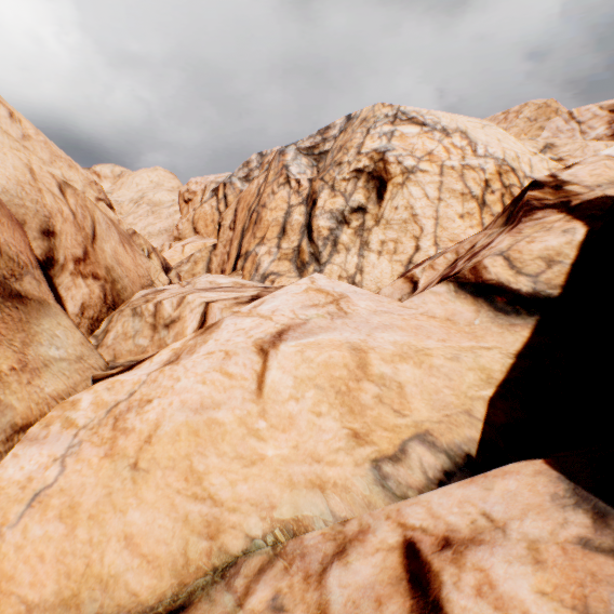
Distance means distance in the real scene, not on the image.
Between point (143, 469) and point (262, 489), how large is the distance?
5.03 feet

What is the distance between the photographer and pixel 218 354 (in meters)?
5.21

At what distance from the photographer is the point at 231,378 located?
492 cm

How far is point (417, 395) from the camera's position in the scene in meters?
4.67

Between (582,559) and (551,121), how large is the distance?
3103 inches

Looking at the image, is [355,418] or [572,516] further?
[355,418]

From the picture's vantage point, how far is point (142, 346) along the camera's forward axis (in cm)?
767

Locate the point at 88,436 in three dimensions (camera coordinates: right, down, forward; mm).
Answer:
(-3166, 1867, 5021)

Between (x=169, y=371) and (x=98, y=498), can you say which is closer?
(x=98, y=498)

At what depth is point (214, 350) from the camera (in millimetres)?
5437

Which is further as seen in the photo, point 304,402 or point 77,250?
point 77,250

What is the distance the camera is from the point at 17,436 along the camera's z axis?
17.1 ft

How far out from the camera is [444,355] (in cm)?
500

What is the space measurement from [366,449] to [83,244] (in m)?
9.40

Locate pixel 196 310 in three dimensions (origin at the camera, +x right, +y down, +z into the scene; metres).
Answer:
(-2.27, 0.07, 7.11)

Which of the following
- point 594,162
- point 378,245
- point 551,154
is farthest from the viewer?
point 551,154

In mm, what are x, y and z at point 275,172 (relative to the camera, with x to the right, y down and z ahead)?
(-1976, -8361, 21446)

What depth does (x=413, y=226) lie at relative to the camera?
1602 centimetres

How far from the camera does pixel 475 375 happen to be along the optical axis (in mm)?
4781

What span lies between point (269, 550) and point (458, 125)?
19.1 m

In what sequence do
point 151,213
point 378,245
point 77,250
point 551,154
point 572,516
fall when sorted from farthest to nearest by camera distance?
point 151,213
point 551,154
point 378,245
point 77,250
point 572,516

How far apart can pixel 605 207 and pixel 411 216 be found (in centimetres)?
1032

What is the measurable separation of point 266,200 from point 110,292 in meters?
13.1
